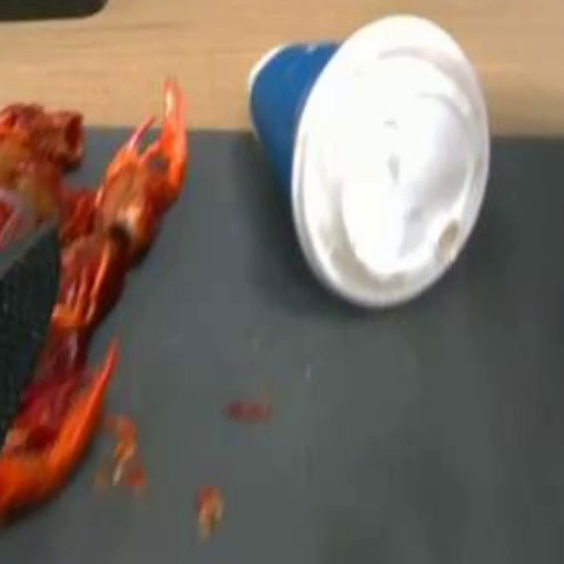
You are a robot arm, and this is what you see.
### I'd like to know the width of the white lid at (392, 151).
8.2 centimeters

